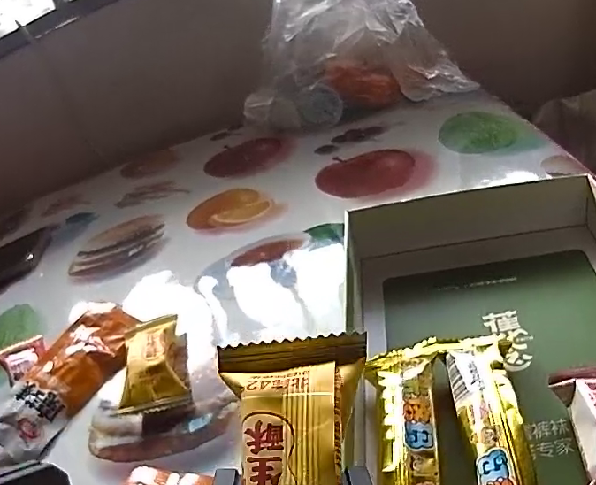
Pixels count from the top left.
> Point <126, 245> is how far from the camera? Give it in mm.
455mm
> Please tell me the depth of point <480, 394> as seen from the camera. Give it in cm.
19.7cm
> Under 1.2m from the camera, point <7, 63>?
Yes
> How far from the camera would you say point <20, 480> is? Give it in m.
0.151m
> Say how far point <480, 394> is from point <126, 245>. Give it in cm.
34.3cm
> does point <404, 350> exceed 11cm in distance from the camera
Yes
